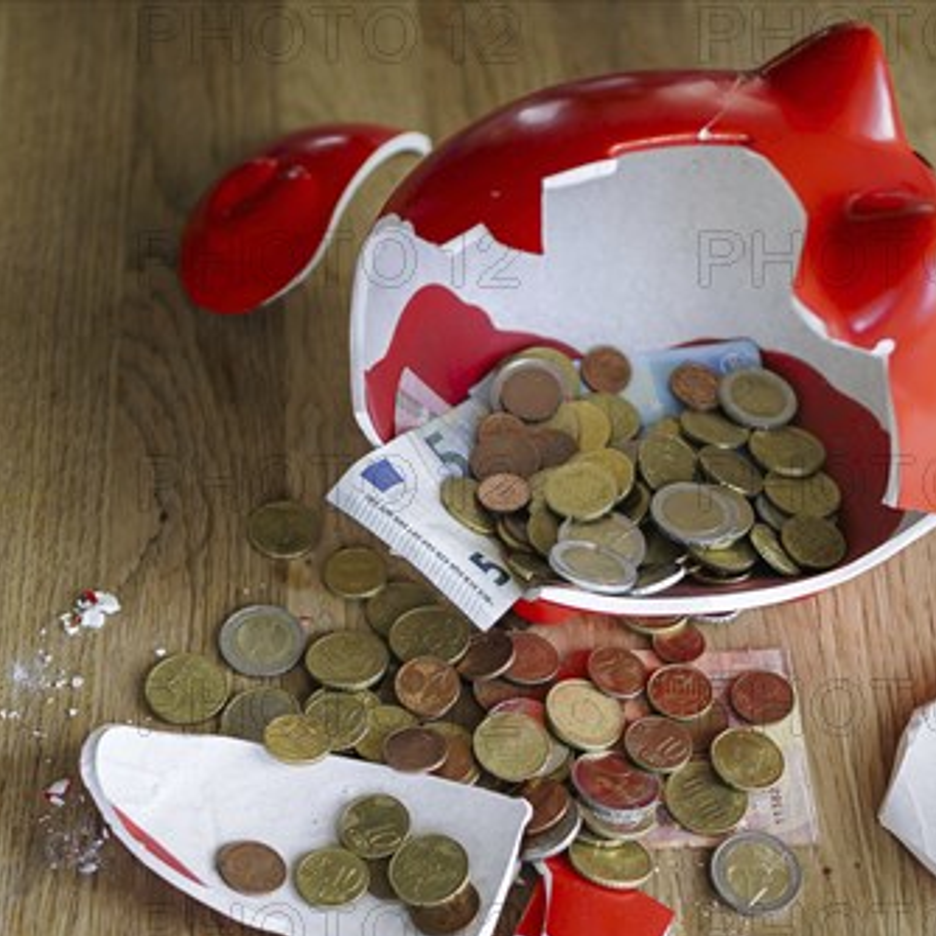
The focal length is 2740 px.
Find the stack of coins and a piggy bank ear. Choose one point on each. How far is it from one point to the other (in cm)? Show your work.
Stack of coins: at (645, 477), depth ≈ 77.0 cm
Piggy bank ear: at (839, 85), depth ≈ 73.4 cm
Offset across the image ≈ 11.5 cm
Depth offset = 77.0 − 73.4 = 3.6 cm
Total distance = √(offset across the image² + depth offset²) = √(11.5² + 3.6²) = 12.1 cm
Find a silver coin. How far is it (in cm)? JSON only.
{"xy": [702, 514], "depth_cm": 75.2}
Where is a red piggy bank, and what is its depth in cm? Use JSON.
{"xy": [685, 262], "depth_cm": 79.2}
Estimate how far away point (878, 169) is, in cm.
73.2
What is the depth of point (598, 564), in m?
0.731
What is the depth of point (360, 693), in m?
0.749
